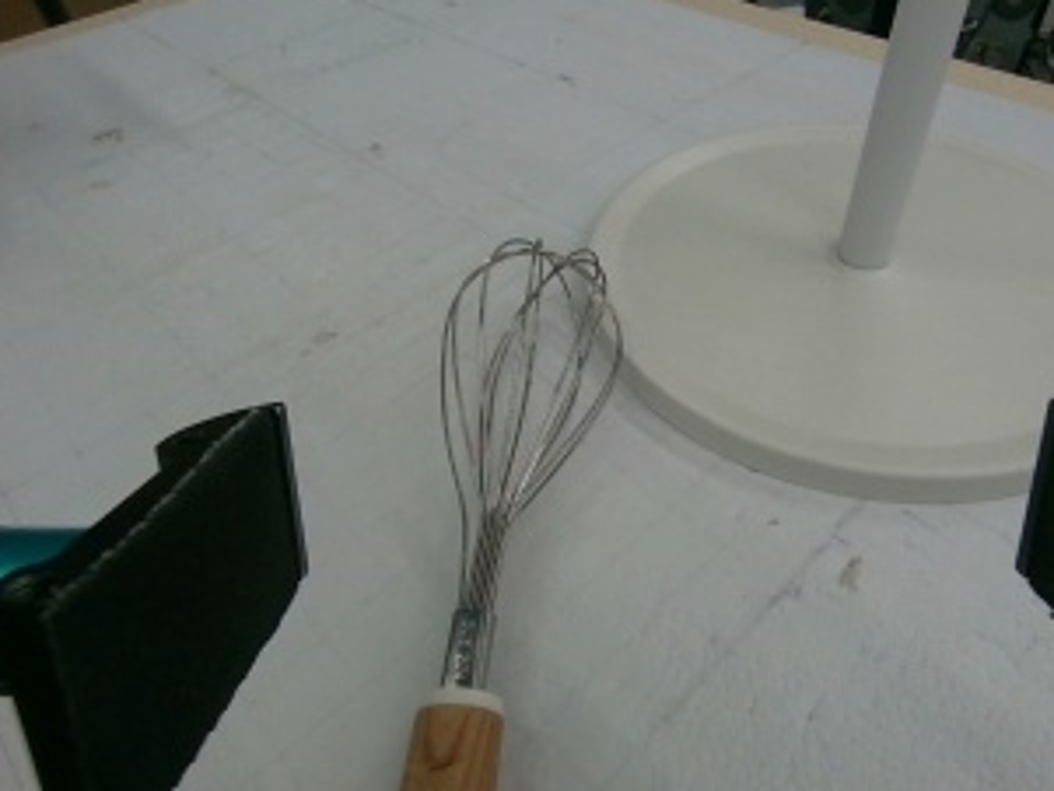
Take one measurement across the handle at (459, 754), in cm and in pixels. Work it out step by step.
Real size ≈ 1.9 cm
Edge pixels: (410, 750), (500, 759)
Size in pixels = √((500 - 410)² + (759 - 750)²) = 90 px
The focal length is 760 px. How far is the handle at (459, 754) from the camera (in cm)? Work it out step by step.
Depth = focal length × real size / size in pixels = 760 × 1.9 / 90 = 16.0 cm
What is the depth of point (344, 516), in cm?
22.8
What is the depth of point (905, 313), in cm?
26.0
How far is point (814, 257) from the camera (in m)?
0.28
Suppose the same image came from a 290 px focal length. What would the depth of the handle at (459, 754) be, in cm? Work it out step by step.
Depth = focal length × real size / size in pixels = 290 × 1.9 / 90 = 6.1 cm
